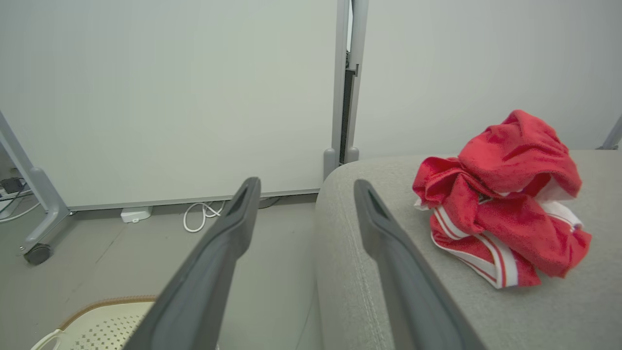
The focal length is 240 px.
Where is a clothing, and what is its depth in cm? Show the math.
Location: (505, 218)
Opposite edges: (470, 140), (541, 270)
Span in the image = √((541 − 470)² + (270 − 140)²) = 148 px
Real span ≈ 14.3 cm
Depth = focal length × real span / span in the image = 240 × 14.3 / 148 = 23.2 cm
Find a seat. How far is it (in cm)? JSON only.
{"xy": [349, 272], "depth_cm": 30.4}
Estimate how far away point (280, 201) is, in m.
0.942
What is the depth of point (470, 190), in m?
0.242
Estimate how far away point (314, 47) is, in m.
0.627
